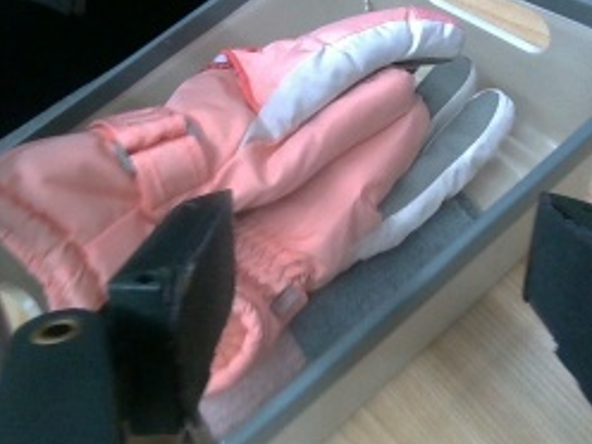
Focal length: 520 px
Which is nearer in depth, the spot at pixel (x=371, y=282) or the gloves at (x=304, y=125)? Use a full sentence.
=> Of the spot at pixel (x=371, y=282) and the gloves at (x=304, y=125), the camera is closer to the gloves at (x=304, y=125).
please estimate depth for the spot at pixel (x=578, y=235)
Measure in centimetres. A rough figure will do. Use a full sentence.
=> From the lens, the spot at pixel (x=578, y=235) is about 8cm away.
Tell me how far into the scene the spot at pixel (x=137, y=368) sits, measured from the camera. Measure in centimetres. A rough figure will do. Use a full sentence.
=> In this image, the depth of the spot at pixel (x=137, y=368) is roughly 7cm.
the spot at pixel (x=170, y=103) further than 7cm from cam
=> yes
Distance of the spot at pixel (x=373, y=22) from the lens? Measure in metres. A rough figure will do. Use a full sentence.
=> The estimated depth of the spot at pixel (x=373, y=22) from the camera is 0.20m.
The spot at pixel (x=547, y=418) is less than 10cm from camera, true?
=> no
